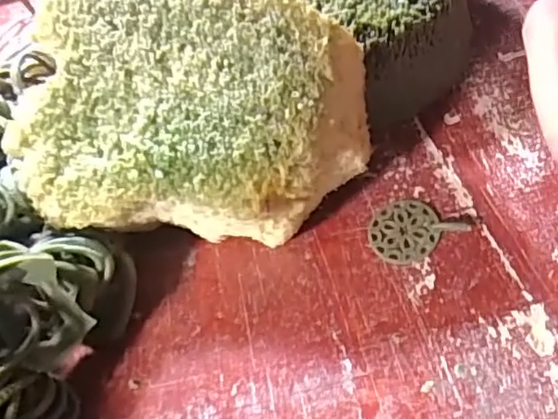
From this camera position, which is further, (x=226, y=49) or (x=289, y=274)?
(x=289, y=274)

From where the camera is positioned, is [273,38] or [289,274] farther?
[289,274]

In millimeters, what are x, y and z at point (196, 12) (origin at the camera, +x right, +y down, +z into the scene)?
(-25, -64, 191)

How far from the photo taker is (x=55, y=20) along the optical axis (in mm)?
212

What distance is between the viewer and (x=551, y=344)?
0.573 ft

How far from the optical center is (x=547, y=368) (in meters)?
0.172

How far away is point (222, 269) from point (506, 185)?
0.364 feet

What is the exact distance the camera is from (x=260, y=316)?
0.213 m

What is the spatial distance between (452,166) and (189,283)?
0.108 metres

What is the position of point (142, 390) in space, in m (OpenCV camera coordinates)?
(-0.041, 0.058, 0.211)

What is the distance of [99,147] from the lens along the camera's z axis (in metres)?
0.210

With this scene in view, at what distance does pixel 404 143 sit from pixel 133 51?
0.106 m

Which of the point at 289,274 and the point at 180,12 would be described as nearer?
the point at 180,12

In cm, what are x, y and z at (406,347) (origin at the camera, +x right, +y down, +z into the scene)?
(4.3, 4.5, 19.0)

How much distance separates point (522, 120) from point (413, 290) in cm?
8.7

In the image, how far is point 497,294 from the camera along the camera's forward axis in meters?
0.188

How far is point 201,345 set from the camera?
214 mm

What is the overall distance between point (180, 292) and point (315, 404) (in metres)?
0.067

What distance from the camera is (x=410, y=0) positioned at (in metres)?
0.217

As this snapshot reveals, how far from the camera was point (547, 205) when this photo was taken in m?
0.199

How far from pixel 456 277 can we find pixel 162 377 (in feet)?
0.338
